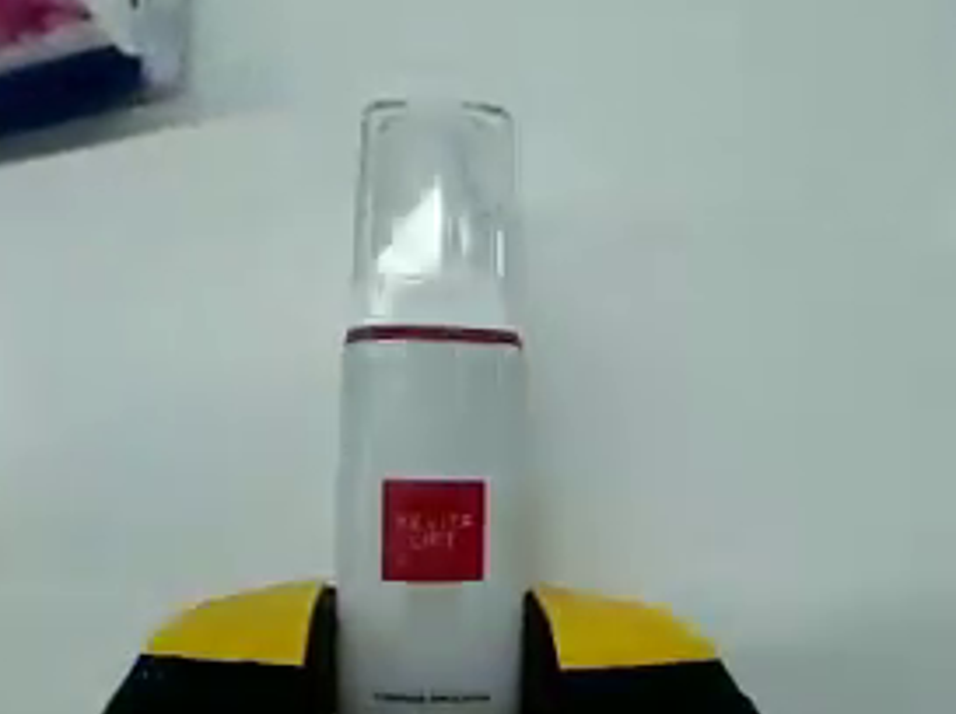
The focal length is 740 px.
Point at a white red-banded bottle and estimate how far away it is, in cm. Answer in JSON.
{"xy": [432, 575], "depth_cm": 9.4}
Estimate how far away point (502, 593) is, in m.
0.095
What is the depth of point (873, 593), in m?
0.122
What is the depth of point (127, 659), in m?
0.131
